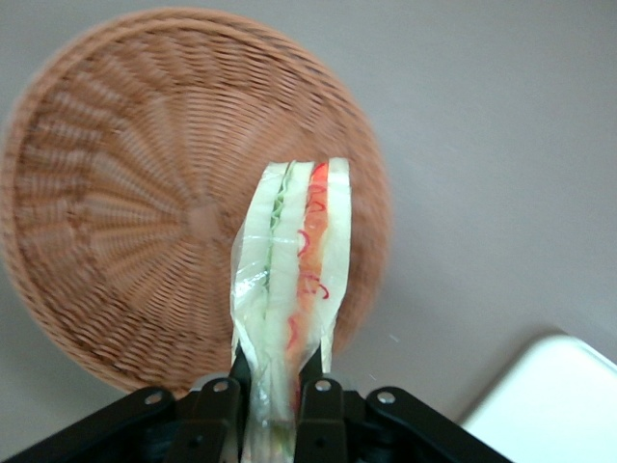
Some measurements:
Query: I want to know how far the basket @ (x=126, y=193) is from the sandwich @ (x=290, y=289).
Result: approx 23.5 centimetres
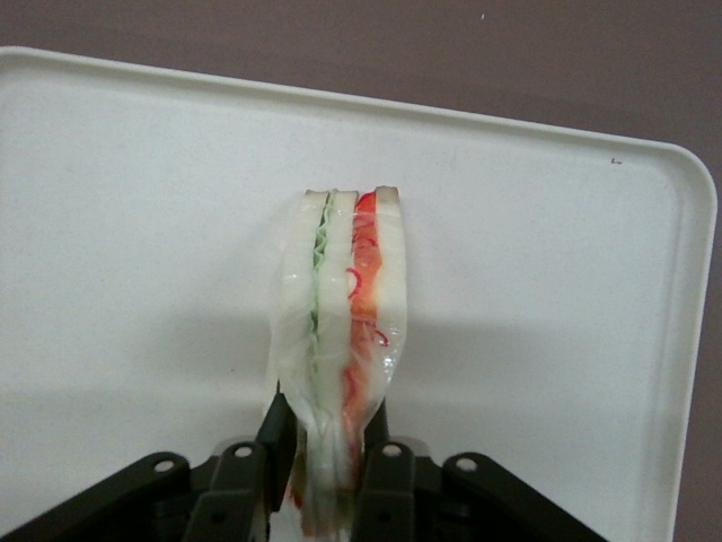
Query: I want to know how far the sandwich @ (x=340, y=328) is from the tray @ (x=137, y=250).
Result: approx 12.1 centimetres
